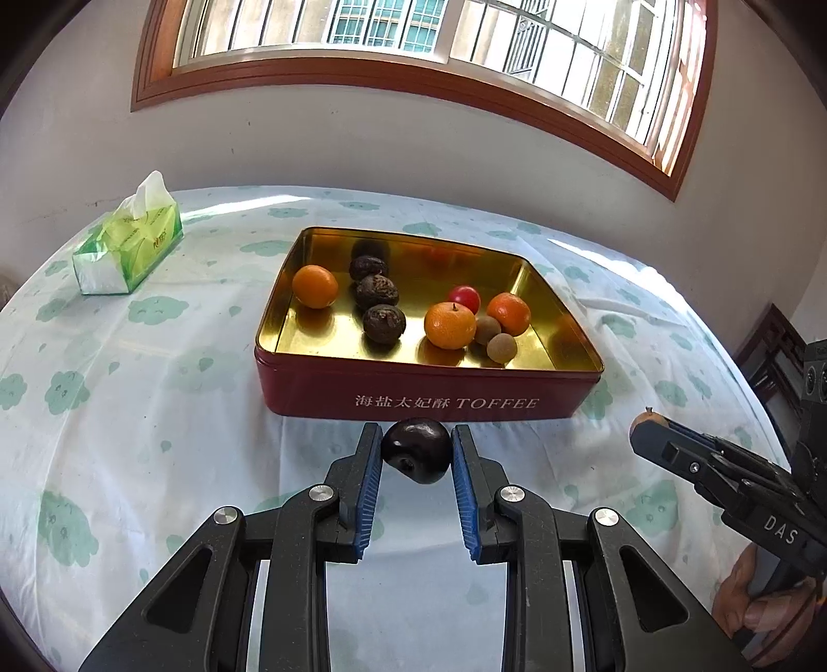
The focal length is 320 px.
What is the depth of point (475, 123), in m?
0.56
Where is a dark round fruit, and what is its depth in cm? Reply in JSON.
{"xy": [417, 448], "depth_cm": 11.1}
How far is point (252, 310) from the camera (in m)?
0.24
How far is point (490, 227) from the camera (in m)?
0.54
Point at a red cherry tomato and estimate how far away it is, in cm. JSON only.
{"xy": [463, 295], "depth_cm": 28.0}
